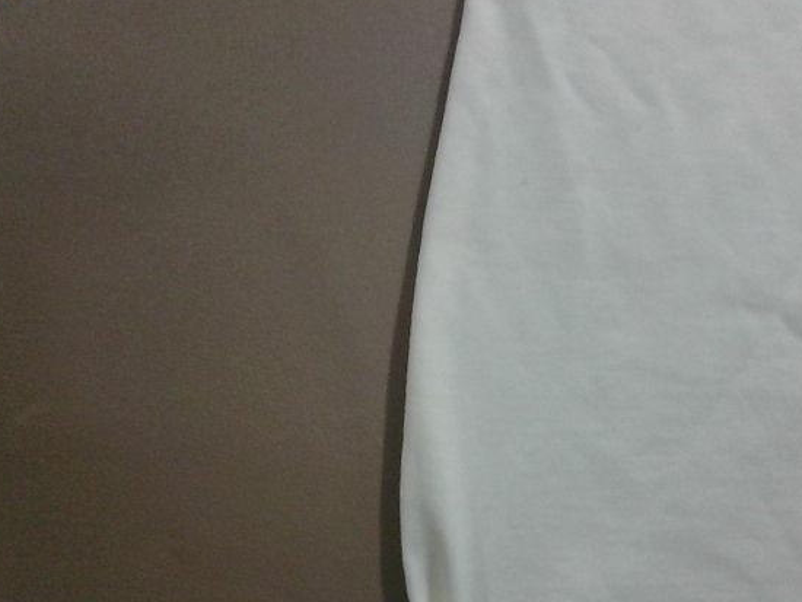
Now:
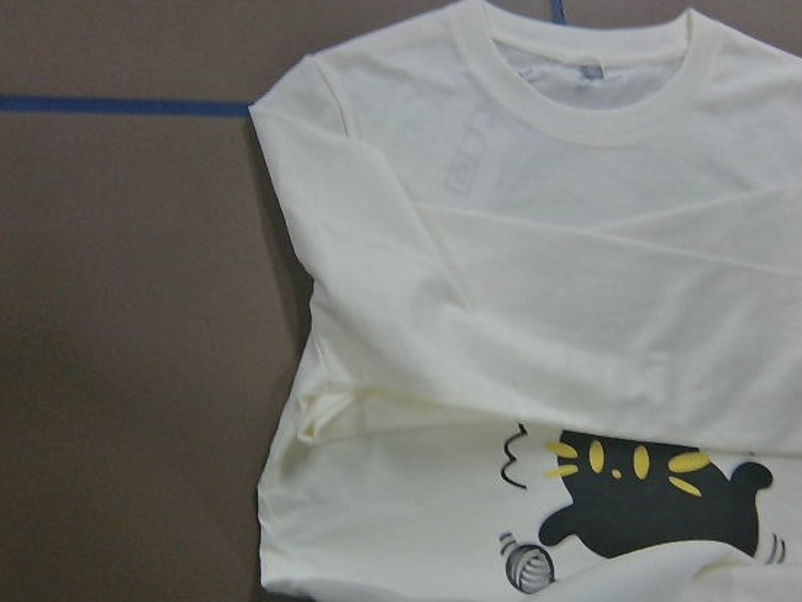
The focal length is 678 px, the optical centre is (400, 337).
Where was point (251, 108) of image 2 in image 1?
out of view
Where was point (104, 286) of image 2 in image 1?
out of view
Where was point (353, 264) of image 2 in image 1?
out of view
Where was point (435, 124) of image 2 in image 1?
out of view
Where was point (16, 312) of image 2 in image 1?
out of view
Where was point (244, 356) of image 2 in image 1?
out of view
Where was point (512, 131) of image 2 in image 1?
out of view
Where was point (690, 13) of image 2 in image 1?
out of view
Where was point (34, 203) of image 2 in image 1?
out of view
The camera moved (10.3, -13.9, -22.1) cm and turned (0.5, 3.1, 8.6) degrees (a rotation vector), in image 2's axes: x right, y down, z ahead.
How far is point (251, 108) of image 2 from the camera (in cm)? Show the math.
In image 1: out of view, so can't triangulate
Depth ~ 43.9 cm
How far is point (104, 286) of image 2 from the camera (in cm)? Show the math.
In image 1: out of view, so can't triangulate
Depth ~ 40.8 cm
